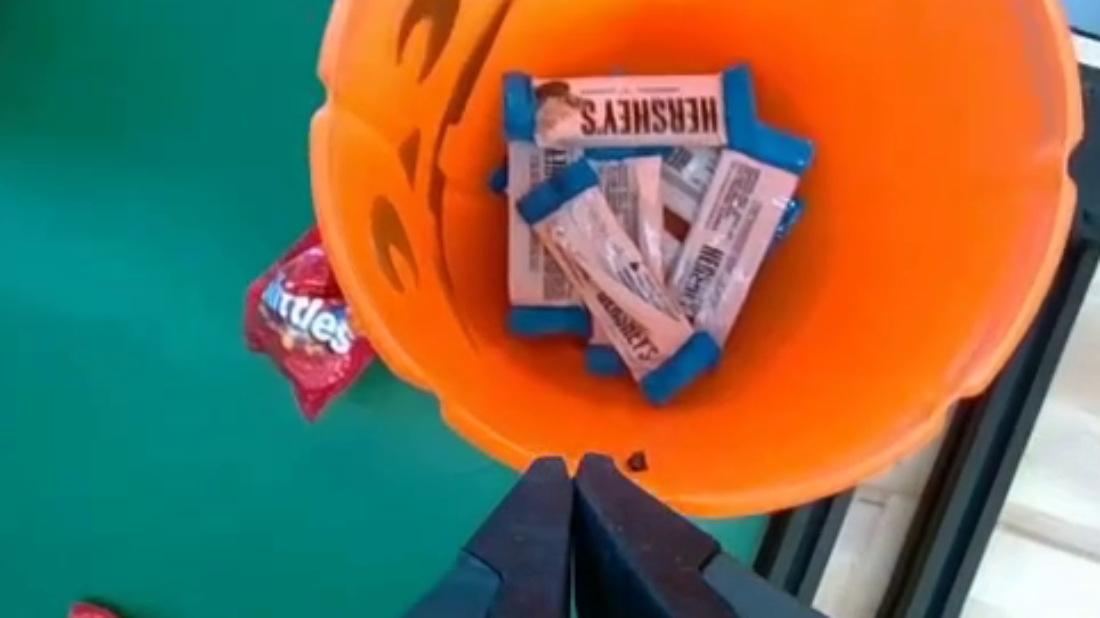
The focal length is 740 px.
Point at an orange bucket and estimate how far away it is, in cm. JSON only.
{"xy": [446, 384], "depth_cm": 18.4}
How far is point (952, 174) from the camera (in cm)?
20.1
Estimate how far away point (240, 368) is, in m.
0.320
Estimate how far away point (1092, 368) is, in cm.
29.9
